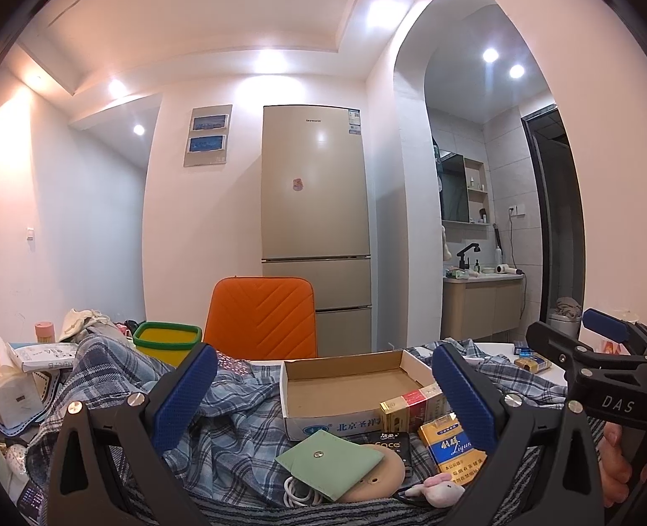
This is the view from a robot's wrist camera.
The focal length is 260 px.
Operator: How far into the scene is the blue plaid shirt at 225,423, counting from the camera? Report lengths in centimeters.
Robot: 28.1 cm.
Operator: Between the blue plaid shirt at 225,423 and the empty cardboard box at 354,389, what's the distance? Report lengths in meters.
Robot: 0.223 m.
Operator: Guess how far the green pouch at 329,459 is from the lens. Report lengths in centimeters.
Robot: 19.8 cm.
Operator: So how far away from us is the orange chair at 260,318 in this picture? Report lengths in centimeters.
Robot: 75.2 cm.
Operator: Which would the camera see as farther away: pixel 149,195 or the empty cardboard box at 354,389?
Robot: Pixel 149,195.
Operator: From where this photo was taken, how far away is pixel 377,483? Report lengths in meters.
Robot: 0.161 m.
